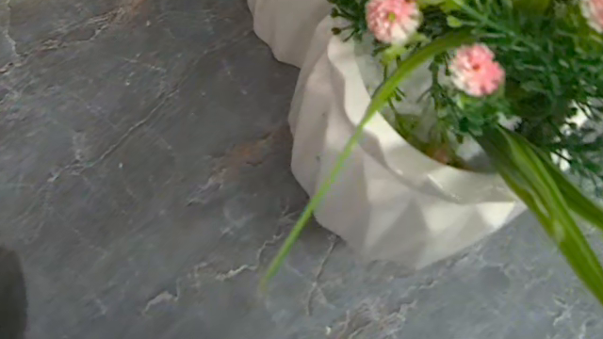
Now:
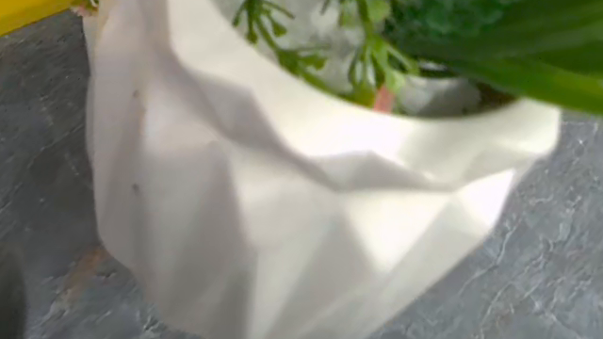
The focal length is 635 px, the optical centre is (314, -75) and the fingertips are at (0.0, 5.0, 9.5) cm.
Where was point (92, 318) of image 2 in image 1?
[243, 195]
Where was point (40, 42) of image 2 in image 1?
out of view
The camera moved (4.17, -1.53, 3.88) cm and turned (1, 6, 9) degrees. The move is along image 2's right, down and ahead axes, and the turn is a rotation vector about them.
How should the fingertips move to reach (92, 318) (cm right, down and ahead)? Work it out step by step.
In image 1: (243, 195)
Lens distortion: small
With the camera's turn undone = (243, 195) rotated by (-1, -6, -9) degrees = (219, 225)
Parallax in x = 219 - 92 = 127 px
Pixels from centre = 219 - 314 = -95 px
Depth = (focal length * move right - pixels from centre * move ahead) / parallax = (635 * 4.17 - (-95) * 3.88) / 127 = (2647.95 - (-368.6)) / 127 = 3016.55 / 127 = 23.8 cm
Right of the camera: about -8.4 cm
Down from the camera: about 13.9 cm
From the fingertips = (right, down, depth) - fingertips = (-8.4, 13.9, 23.8) - (0.0, 5.0, 9.5) = (-8.4, 8.9, 14.3) cm
If I closed now, would that point be between the fingertips? no
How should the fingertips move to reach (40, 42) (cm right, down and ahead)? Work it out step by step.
In image 1: out of view, so can't triangulate
Depth by eye: about 32.4 cm
Right of the camera: about -14.0 cm
Down from the camera: about 5.6 cm
From the fingertips = (right, down, depth) - fingertips = (-14.0, 5.6, 32.4) - (0.0, 5.0, 9.5) = (-14.0, 0.6, 22.9) cm
If I closed now, would that point be between the fingertips? no
